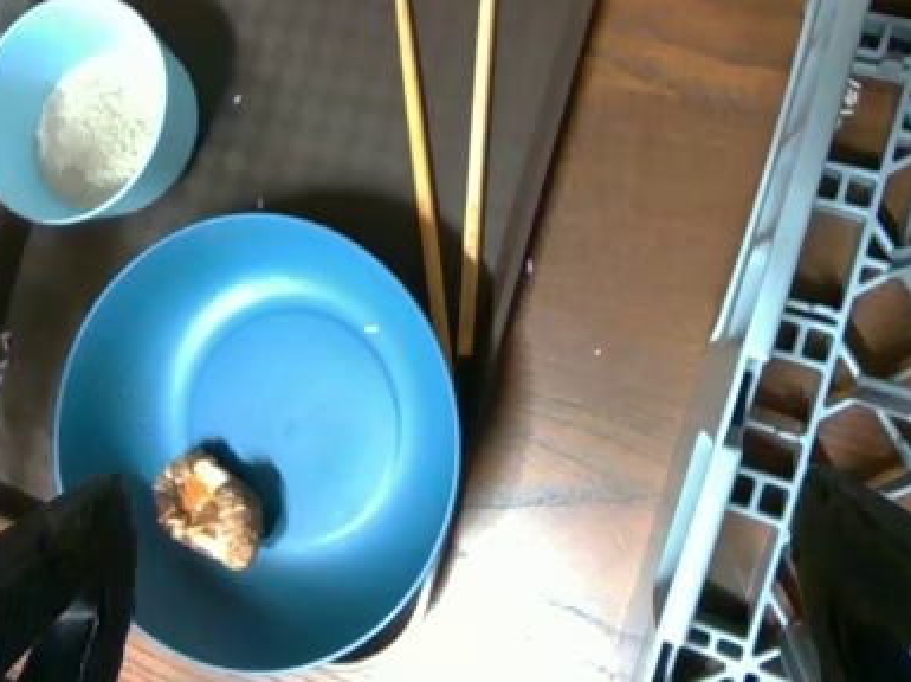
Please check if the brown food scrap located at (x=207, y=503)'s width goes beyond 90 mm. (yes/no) No
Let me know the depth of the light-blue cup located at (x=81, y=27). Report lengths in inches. The range from the camera to the light-blue cup located at (x=81, y=27) is 16.2 in.
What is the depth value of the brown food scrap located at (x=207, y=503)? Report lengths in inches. The estimated depth of the brown food scrap located at (x=207, y=503) from the camera is 14.5 in.
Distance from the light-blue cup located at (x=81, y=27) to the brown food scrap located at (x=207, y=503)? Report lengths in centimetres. The distance of the brown food scrap located at (x=207, y=503) from the light-blue cup located at (x=81, y=27) is about 25.9 cm.
